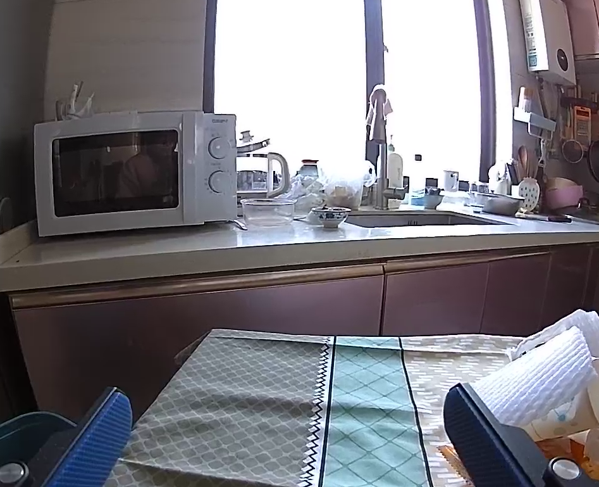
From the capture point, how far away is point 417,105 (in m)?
1.636

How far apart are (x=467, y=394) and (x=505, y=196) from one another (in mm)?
1679

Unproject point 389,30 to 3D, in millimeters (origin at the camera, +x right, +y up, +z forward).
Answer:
(403, 952, 1514)

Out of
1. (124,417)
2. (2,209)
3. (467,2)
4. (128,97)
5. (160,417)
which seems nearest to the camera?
(124,417)

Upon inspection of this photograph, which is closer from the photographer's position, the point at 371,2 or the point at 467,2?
the point at 371,2

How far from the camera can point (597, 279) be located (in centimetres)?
129.2

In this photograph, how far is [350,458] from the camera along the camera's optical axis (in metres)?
0.276

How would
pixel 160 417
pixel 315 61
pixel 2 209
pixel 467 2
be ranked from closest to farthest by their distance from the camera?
pixel 160 417
pixel 2 209
pixel 315 61
pixel 467 2

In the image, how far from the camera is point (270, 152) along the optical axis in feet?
3.799

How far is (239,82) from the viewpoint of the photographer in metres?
1.315

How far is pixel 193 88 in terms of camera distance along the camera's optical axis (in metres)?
1.128

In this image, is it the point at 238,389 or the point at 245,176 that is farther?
the point at 245,176

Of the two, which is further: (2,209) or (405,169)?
(405,169)

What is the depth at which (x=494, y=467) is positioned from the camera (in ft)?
0.242

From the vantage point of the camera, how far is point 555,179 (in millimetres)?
1732

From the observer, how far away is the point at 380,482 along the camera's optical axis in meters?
0.248

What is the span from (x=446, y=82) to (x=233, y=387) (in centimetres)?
178.7

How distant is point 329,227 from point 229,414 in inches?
24.55

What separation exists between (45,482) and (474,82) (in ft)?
7.031

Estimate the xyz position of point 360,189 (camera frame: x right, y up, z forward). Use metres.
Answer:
(0.209, 0.187, 1.311)

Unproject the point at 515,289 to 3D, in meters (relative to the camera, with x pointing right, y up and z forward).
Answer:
(0.631, -0.121, 1.008)

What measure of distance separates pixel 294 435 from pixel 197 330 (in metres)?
0.399

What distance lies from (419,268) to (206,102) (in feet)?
2.913
